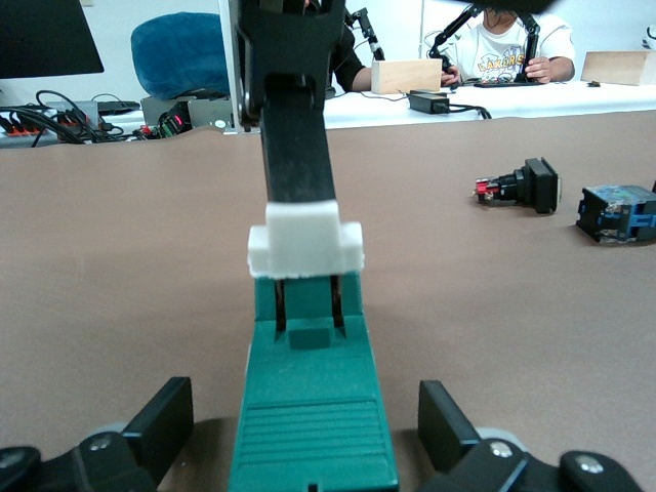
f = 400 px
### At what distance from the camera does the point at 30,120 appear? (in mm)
650

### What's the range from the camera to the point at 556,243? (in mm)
272

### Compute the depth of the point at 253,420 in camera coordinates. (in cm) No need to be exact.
11

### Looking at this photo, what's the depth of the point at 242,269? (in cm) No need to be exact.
26

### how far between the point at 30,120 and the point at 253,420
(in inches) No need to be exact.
30

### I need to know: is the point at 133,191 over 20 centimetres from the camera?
Yep.

